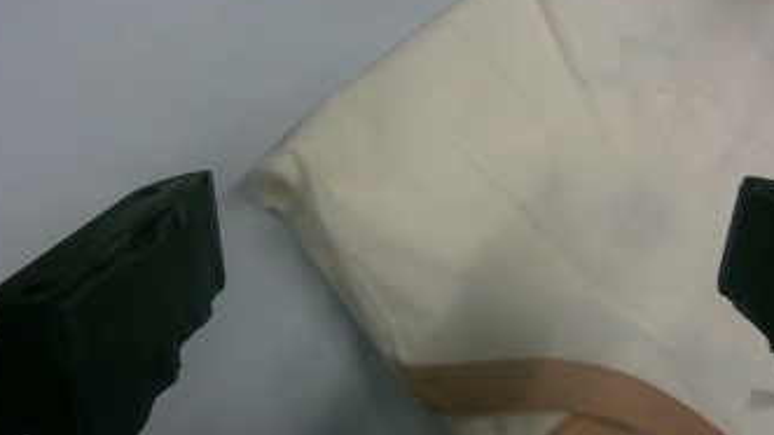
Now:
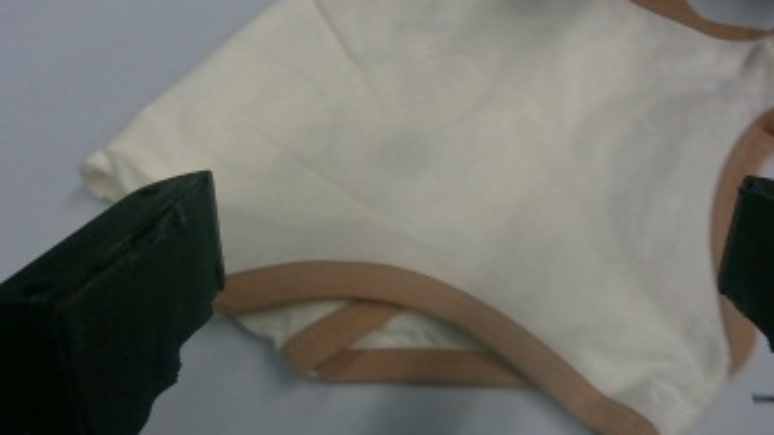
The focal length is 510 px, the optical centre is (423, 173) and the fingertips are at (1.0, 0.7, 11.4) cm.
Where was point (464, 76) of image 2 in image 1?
[703, 123]
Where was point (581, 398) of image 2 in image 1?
out of view
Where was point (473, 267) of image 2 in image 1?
[723, 391]
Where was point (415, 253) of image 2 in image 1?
[649, 358]
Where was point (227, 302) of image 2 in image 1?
[441, 402]
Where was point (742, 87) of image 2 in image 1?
out of view
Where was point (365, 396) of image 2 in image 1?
out of view
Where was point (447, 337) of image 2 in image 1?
out of view
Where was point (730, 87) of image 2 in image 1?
out of view
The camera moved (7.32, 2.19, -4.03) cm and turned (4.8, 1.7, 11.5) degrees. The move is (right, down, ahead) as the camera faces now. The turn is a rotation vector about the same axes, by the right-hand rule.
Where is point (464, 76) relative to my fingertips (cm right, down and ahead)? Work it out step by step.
Same point in image 1: (703, 123)
Lens distortion: small
Without the rotation = (703, 123) rotated by (-4.8, -1.7, -11.5) degrees = (670, 114)
Disparity in x = 670 - 464 = 206 px
Pixels from centre = 670 - 423 = 247 px
Depth = (focal length * move right - pixels from centre * move ahead) / disparity = (510 * 7.32 - 247 * (-4.03)) / 206 = (3733.2 - (-995.41)) / 206 = 4728.61 / 206 = 23.0 cm
Right of the camera = (x - centre x) * depth / focal length = (464 - 423) * 23.0 / 510 = 1.8 cm
Down from the camera = (y - centre y) * depth / focal length = (76 - 173) * 23.0 / 510 = -4.4 cm
Offset = (right, down, depth) - fingertips = (1.8, -4.4, 23.0) - (1.0, 0.7, 11.4) = (0.8, -5.1, 11.6) cm
Is that point where the fingertips would close? no
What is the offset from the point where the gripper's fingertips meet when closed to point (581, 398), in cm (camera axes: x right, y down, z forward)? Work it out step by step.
Same point in image 1: out of view, so can't triangulate
Depth by eye ≈ 15.9 cm
Right of the camera = (x - centre x) * depth / focal length = (581 - 423) * 15.9 / 510 = 4.9 cm
Down from the camera = (y - centre y) * depth / focal length = (398 - 173) * 15.9 / 510 = 7.0 cm
Offset = (right, down, depth) - fingertips = (4.9, 7.0, 15.9) - (1.0, 0.7, 11.4) = (3.9, 6.3, 4.5) cm
Is that point where the fingertips would close? no
